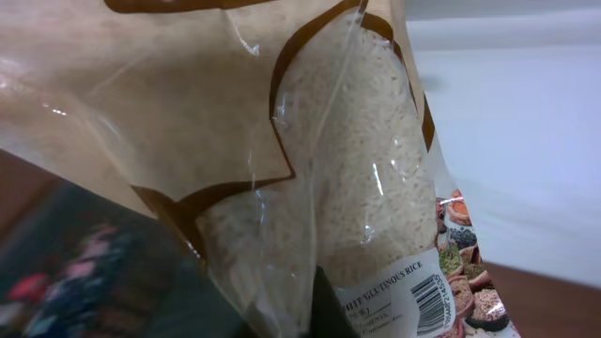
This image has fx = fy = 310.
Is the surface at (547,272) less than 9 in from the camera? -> No
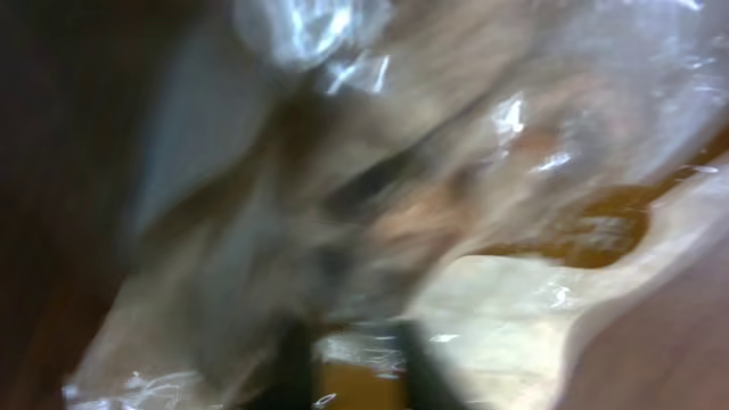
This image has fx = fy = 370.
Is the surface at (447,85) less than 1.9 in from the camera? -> No
